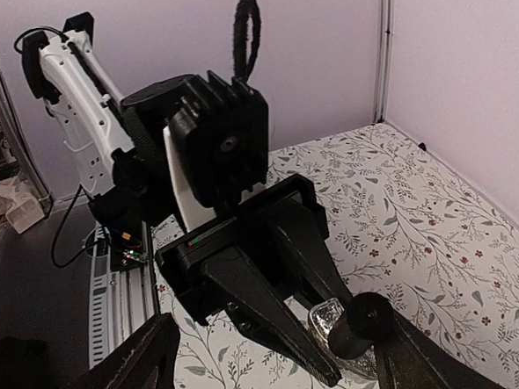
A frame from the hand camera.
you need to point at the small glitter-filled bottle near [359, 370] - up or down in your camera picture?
down

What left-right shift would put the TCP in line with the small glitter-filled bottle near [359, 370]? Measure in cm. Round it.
3 right

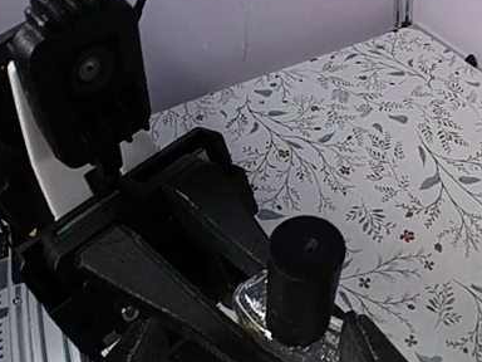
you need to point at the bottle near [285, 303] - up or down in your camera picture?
up

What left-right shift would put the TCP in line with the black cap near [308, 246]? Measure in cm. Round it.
1 right

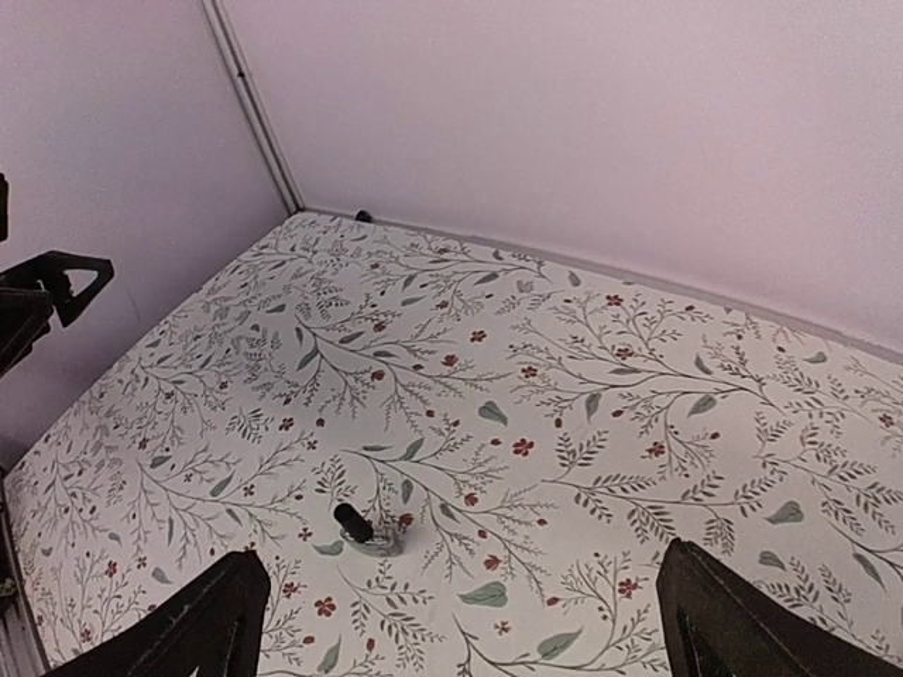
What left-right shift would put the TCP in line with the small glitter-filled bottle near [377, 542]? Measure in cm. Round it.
6 left

